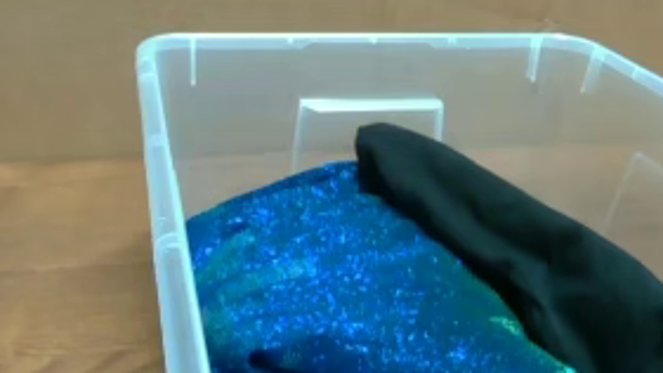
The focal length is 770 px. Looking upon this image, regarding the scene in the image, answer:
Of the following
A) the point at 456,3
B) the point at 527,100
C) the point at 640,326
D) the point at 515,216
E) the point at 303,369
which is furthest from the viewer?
the point at 456,3

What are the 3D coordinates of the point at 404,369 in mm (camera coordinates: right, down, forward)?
(27, 68, 283)

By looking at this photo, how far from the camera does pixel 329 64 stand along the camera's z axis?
446 mm

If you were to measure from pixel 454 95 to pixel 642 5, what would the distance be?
30.2 centimetres

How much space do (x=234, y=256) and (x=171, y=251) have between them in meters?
0.118

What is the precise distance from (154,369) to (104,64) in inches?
11.15

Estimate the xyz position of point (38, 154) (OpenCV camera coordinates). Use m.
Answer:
(-0.229, -0.025, 0.590)

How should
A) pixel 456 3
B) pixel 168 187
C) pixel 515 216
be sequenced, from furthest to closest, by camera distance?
pixel 456 3, pixel 515 216, pixel 168 187

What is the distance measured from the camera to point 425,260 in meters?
0.341

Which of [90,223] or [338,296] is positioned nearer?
[338,296]

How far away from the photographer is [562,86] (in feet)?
1.566

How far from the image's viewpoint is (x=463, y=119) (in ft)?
1.577

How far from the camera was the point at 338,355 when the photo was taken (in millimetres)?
284

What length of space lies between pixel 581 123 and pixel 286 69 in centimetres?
18.2

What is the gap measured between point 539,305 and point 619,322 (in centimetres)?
3.2

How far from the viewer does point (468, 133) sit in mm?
486

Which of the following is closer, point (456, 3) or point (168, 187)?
point (168, 187)

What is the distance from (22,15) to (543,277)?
40.9 cm

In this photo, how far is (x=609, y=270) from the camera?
1.062 feet

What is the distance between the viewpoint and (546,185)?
19.92 inches

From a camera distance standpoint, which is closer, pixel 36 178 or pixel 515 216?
pixel 515 216

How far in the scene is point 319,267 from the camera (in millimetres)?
332

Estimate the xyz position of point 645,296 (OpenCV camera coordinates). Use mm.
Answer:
(126, 44, 312)
